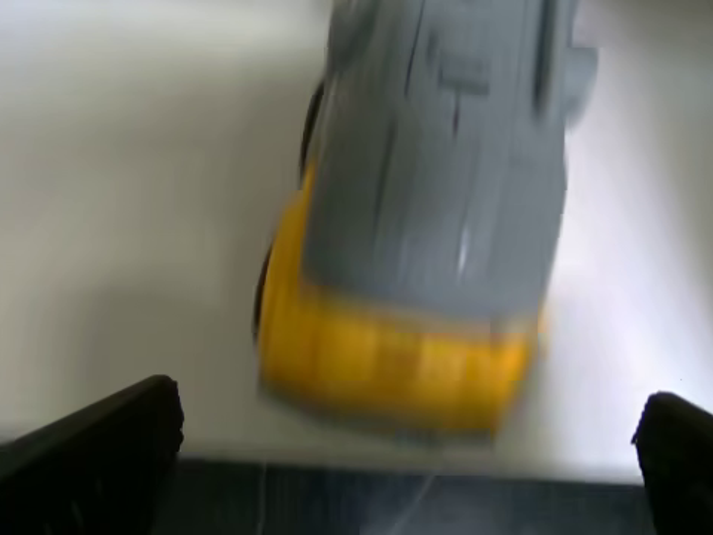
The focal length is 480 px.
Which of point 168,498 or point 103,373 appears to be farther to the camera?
point 168,498

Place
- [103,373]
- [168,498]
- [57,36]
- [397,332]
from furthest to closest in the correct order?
[168,498], [57,36], [103,373], [397,332]

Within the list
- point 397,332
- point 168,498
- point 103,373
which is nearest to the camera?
point 397,332

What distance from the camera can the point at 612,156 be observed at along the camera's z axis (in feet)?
0.476

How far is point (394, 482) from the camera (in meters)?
0.205

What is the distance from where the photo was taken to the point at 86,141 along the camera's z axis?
139 mm

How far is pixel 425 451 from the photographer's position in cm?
12.0

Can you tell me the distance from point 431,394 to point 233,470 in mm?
149

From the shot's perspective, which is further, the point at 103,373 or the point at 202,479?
the point at 202,479

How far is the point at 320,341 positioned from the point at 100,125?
0.101 metres

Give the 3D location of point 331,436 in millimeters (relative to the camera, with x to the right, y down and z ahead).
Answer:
(-6, 42, 119)

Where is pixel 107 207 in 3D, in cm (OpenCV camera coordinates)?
(-6.7, -1.6, 13.4)

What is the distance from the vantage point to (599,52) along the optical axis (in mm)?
156

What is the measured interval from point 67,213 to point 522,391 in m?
0.131

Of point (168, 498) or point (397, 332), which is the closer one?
point (397, 332)

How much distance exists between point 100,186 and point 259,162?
0.043m

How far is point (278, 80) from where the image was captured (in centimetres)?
14.6

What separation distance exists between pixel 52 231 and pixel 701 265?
184mm

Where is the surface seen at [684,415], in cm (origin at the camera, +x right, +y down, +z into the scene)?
(5.8, 2.6, 8.1)

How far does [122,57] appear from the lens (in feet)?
0.482

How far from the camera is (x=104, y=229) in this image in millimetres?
132

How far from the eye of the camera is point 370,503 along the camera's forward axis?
20.3 cm

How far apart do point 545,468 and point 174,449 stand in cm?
9.0
